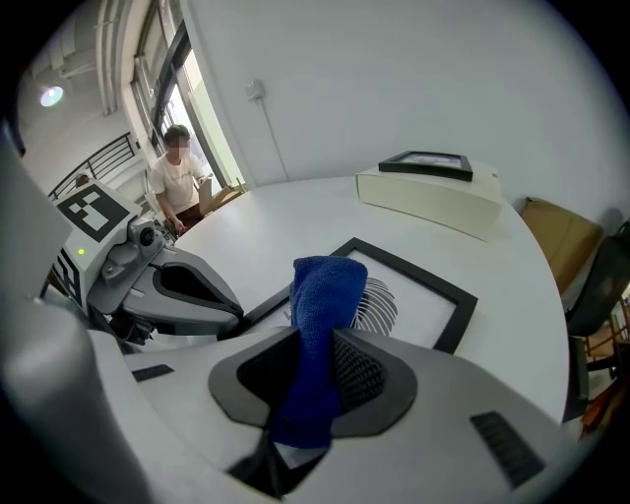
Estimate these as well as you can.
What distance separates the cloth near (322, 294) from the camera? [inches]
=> ~4.3 inches
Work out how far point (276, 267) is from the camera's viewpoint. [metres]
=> ~0.209 metres
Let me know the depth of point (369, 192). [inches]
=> ~10.4 inches
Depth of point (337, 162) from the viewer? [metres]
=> ~0.563 metres
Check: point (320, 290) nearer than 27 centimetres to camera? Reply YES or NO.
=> YES
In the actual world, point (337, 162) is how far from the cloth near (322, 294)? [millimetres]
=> ~612 millimetres
